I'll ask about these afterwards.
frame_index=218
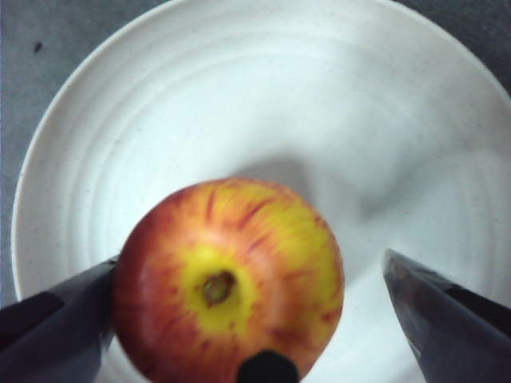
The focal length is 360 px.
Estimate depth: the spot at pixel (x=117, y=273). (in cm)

10.0

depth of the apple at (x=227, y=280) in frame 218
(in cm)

9.4

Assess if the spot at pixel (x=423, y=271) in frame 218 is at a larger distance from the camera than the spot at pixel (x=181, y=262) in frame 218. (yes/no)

yes

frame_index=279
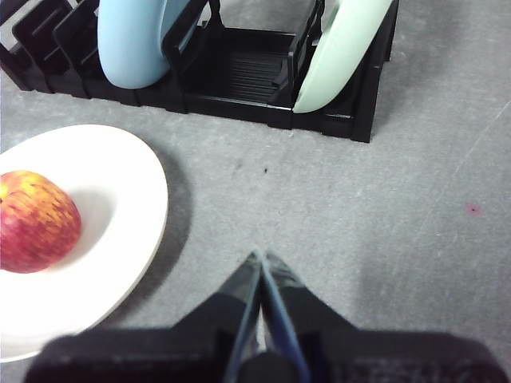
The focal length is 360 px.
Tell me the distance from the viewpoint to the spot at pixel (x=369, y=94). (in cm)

26.5

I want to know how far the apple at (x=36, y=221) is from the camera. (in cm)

24.8

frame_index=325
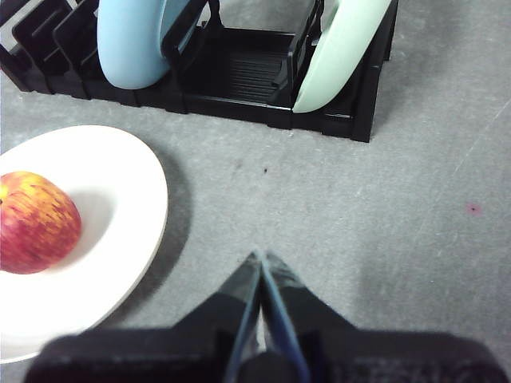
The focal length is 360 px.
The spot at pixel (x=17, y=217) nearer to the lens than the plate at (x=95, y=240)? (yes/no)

yes

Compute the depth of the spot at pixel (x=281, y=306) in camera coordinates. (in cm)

8.9

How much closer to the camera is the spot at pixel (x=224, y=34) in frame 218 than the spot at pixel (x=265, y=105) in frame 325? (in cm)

18.6

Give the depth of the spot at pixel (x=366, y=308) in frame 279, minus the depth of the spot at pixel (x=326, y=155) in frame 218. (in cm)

8.8

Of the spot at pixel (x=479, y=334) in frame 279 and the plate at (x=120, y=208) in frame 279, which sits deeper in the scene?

plate at (x=120, y=208) in frame 279

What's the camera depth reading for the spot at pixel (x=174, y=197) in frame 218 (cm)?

10.0

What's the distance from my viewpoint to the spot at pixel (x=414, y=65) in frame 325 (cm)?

34.6

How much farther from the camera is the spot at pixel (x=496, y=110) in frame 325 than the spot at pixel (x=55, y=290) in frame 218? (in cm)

20.7

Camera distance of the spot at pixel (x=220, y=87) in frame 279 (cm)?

36.3

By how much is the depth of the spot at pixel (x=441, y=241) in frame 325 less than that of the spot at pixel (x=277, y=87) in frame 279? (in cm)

9.6

